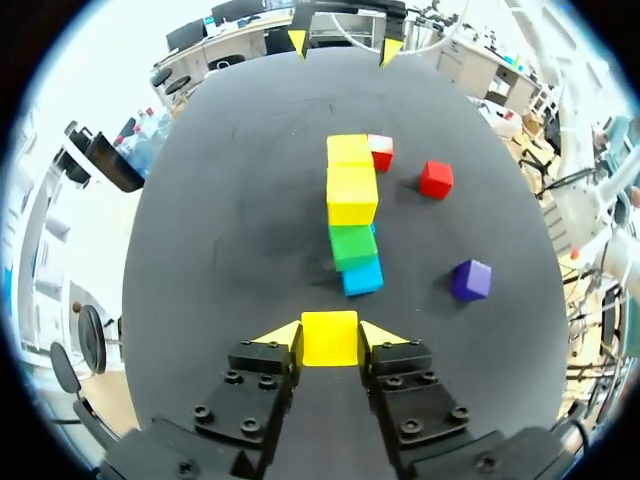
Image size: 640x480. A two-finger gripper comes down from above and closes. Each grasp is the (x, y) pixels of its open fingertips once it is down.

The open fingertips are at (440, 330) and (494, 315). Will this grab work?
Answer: No

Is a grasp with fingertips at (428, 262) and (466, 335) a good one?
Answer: No

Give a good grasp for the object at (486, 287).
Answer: [[447, 247], [487, 313]]

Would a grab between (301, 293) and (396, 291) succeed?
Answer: No

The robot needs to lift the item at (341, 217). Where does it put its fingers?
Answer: [[312, 218], [385, 209]]

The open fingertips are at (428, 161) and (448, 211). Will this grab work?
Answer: Yes

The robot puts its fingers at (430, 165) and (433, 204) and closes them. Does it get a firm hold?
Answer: Yes

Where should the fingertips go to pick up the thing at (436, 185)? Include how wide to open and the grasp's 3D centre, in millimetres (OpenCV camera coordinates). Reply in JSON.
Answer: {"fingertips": [[412, 179], [452, 188]], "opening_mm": 55, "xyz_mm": [125, -73, 225]}

